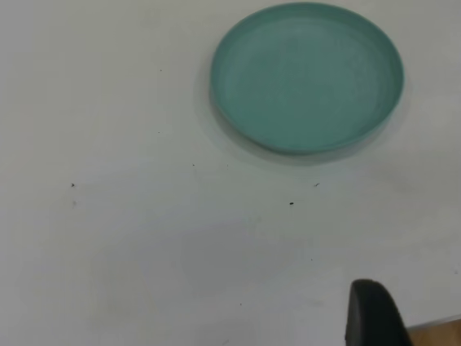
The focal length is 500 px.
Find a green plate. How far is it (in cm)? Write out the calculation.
Pixel: (308, 75)
Opposite edges: (211, 77), (403, 77)
Size in pixels = 403 - 211 = 192 px
Actual size ≈ 19.7 cm
Depth = focal length × actual size / size in pixels = 500 × 19.7 / 192 = 51.3 cm
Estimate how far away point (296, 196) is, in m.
0.475
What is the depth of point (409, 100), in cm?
52.0
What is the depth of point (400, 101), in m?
0.520
